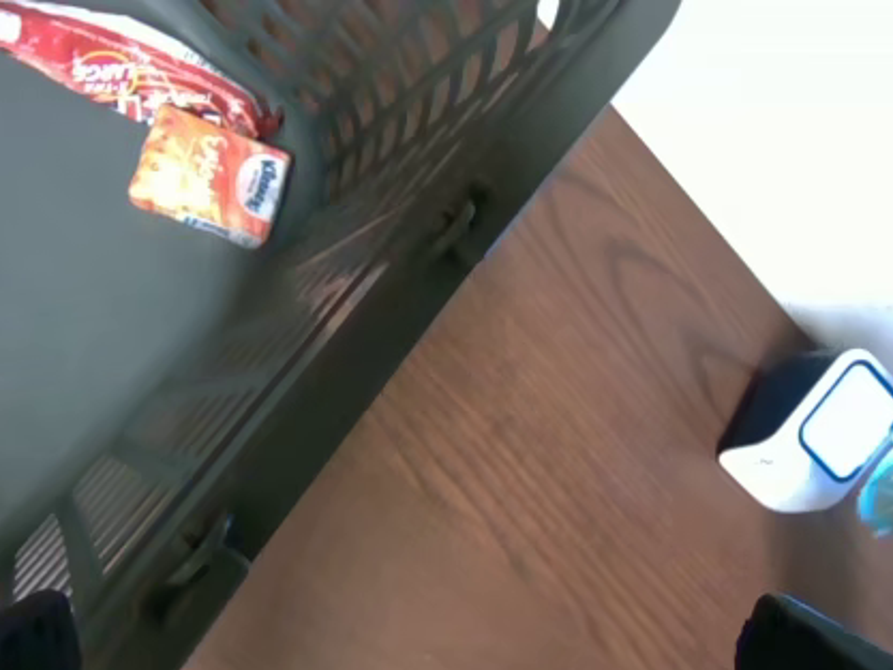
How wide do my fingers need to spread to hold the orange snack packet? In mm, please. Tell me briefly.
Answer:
Just about 74 millimeters.
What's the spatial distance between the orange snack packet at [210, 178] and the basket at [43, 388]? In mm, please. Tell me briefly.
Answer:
roughly 139 millimeters
